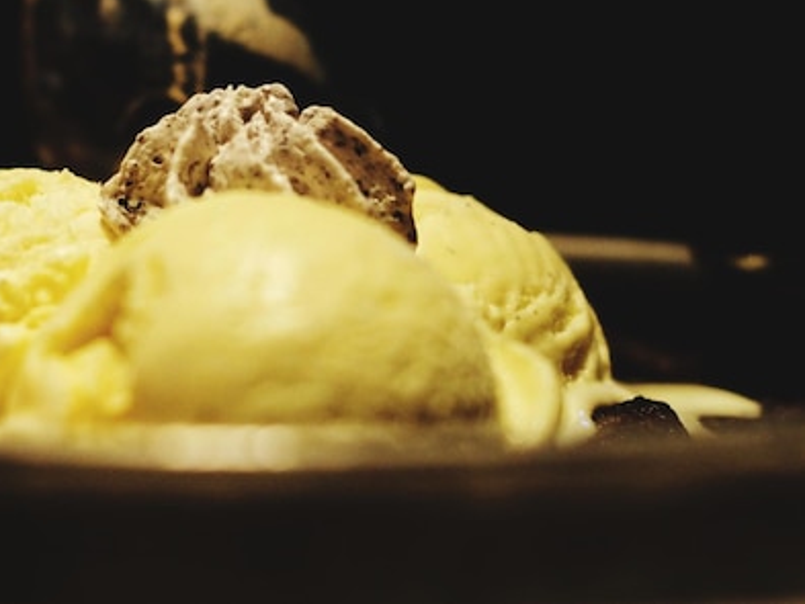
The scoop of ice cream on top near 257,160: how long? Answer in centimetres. 3.8 centimetres
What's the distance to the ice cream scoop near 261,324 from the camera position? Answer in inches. 8.6 inches
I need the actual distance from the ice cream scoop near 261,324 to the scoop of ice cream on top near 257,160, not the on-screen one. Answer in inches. 1.5 inches
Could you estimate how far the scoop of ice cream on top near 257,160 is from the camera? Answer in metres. 0.252 metres
